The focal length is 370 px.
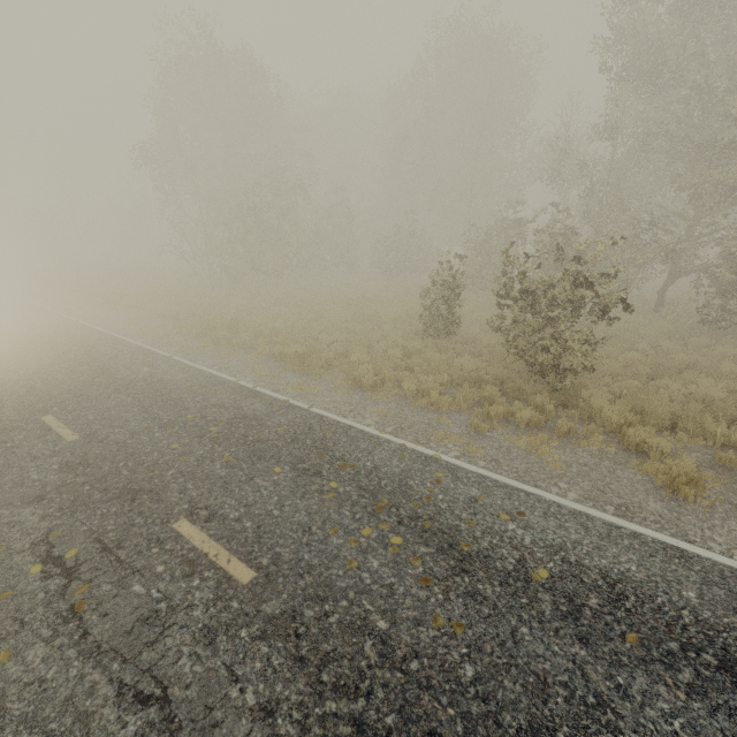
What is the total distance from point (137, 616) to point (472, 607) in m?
3.49

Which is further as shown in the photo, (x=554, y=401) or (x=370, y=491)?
(x=554, y=401)

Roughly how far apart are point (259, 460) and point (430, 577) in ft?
11.2

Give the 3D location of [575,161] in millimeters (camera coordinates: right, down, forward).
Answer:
(9203, -9203, 16406)

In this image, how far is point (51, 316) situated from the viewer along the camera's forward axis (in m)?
15.8

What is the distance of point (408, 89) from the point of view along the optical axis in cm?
2733

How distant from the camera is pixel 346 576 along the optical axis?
425 centimetres

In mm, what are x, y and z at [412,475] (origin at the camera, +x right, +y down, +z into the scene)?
(729, 1751, 6059)

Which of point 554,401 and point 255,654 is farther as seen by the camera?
point 554,401

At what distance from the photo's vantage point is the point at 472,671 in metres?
3.35

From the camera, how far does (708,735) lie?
296 centimetres

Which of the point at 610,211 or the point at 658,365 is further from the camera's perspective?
the point at 610,211

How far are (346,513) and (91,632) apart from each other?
2.93 metres

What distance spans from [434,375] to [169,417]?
650 centimetres

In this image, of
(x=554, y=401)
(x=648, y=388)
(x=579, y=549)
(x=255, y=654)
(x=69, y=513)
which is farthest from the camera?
(x=648, y=388)

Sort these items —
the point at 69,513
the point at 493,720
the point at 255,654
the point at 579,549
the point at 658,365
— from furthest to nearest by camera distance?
the point at 658,365, the point at 69,513, the point at 579,549, the point at 255,654, the point at 493,720

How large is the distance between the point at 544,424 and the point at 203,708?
24.2ft

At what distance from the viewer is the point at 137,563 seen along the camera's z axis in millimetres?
4379

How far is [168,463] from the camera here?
618 cm

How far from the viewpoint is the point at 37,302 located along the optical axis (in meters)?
19.0

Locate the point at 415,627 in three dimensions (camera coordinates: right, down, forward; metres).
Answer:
(0.47, 2.61, 3.72)

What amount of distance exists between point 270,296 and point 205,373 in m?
10.3

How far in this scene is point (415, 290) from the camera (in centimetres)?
2034
